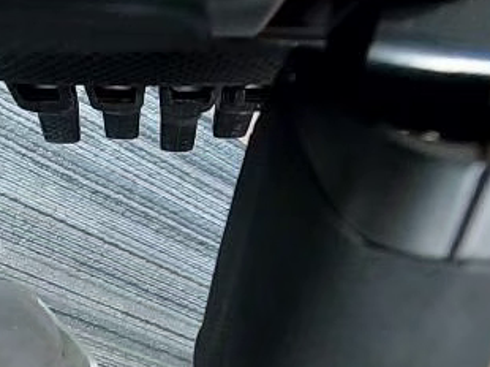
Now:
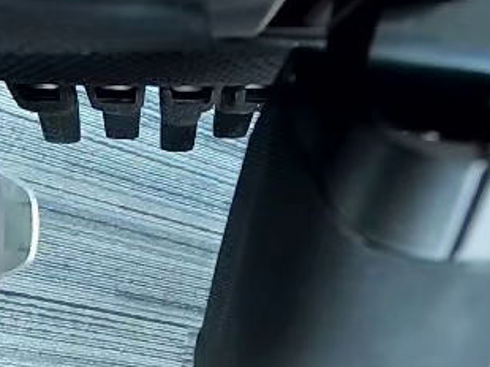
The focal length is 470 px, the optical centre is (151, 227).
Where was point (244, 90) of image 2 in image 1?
on the gripper
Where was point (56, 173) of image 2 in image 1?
[58, 271]
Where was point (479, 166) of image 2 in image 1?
on the gripper
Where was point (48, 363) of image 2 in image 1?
out of view
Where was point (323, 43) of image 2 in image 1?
on the gripper
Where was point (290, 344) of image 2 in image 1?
on the gripper
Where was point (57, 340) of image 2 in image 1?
out of view
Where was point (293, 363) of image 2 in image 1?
on the gripper
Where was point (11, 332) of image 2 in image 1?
out of view
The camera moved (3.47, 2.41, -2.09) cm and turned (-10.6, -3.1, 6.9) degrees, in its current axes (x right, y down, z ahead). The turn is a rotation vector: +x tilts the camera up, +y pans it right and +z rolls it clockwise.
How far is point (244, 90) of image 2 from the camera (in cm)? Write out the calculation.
Match in image 1: it moves with the camera, so can't triangulate
Estimated depth ≈ 10.8 cm
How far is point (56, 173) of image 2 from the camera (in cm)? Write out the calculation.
Match in image 1: (58, 271)
Lens distortion: small
Without the rotation = (58, 271) rotated by (10.6, 3.1, -6.9) degrees = (85, 193)
Parallax in x = 85 - 56 = 29 px
Pixels from centre = 85 - 151 = -66 px
Depth = (focal length * move right - pixels from centre * move ahead) / parallax = (470 * 3.47 - (-66) * (-2.09)) / 29 = (1630.9 - 137.94) / 29 = 1492.96 / 29 = 51.5 cm
